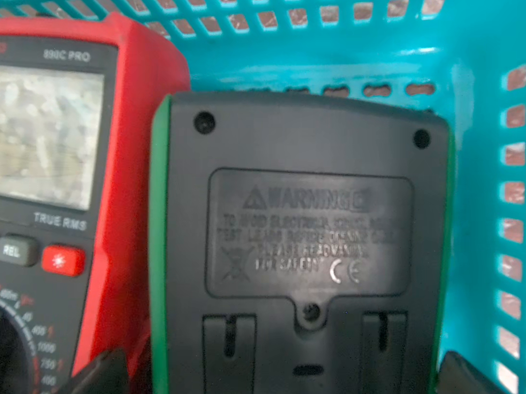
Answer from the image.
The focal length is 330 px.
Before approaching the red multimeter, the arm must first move 72 millimeters left and 66 millimeters up.
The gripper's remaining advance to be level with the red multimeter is 35 millimeters.
